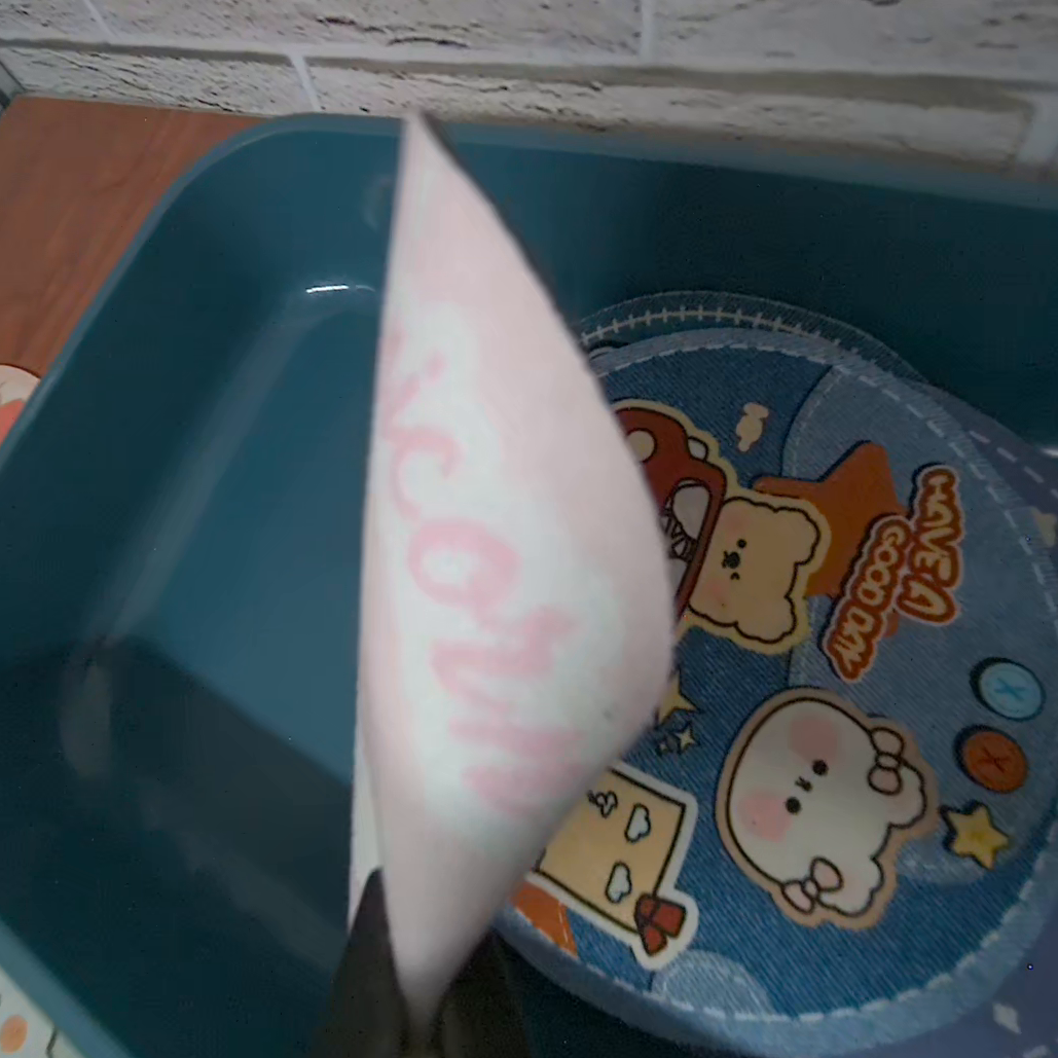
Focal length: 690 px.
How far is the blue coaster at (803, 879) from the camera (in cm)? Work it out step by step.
Real size ≈ 17.2 cm
Edges: (762, 1057), (877, 367)
Size in pixels = √((877 − 762)² + (1057 − 367)²) = 700 px
Depth = focal length × real size / size in pixels = 690 × 17.2 / 700 = 17.0 cm
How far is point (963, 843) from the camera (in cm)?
16.0
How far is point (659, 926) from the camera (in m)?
0.173
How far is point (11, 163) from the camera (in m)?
0.432
